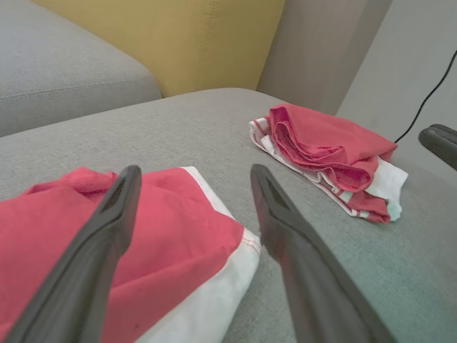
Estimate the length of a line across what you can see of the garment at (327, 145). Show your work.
True span: about 18.0 cm
Endpoints: (275, 106), (399, 199)
Span in the image = sqrt((399 - 275)^2 + (199 - 106)^2) = 155 px
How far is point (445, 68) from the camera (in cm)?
77.1
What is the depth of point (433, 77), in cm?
79.5
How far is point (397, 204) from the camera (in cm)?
29.0
